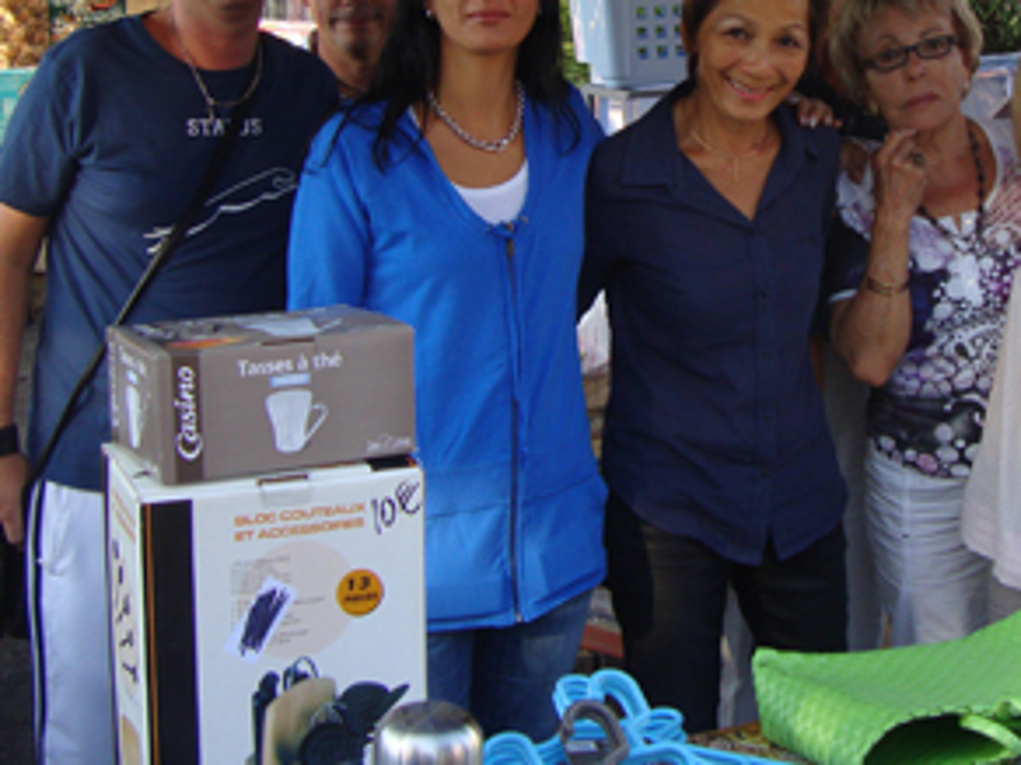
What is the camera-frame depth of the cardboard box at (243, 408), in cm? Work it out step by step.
Opposite edges: (109, 409), (413, 382)
True size parallel to the image plane ≈ 30.2 cm
Size in pixels = √((413 - 109)² + (409 - 382)²) = 305 px
Focal length ≈ 1360 px
Depth = focal length · true size / size in pixels = 1360 · 30.2 / 305 = 134.7 cm
